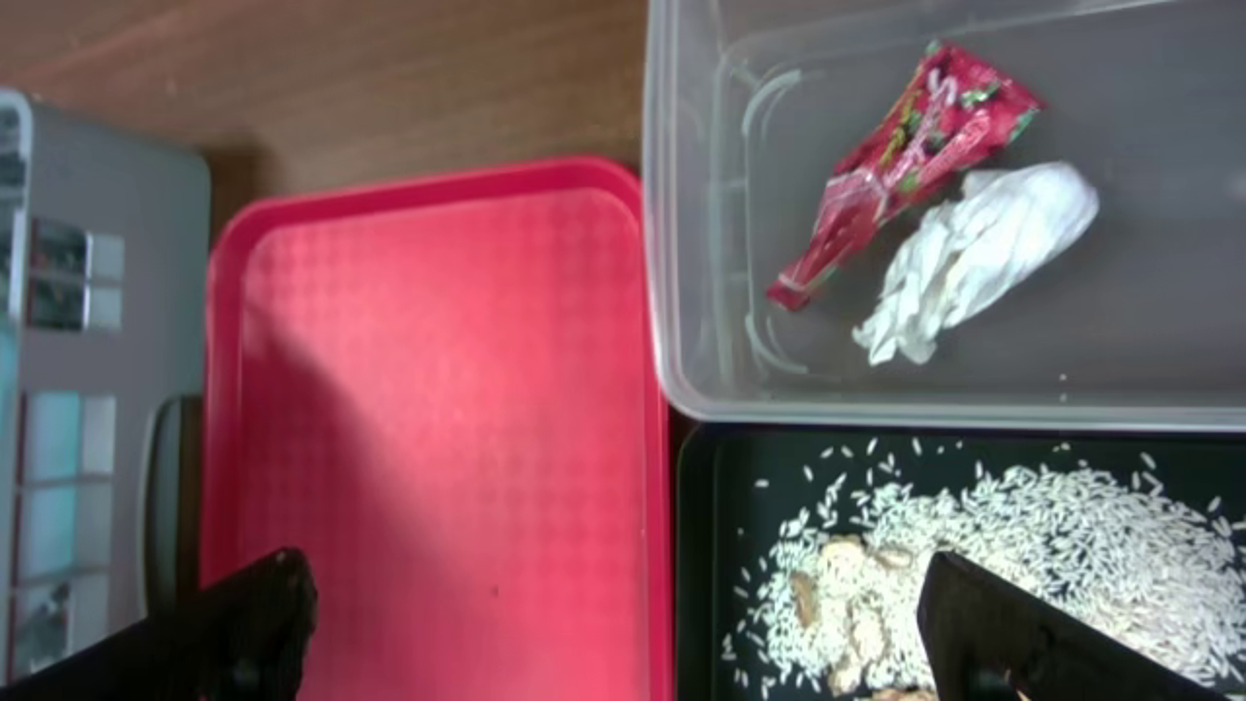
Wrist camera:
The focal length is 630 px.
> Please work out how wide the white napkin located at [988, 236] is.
around 4.5 cm
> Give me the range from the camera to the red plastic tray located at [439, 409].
around 35.8 cm
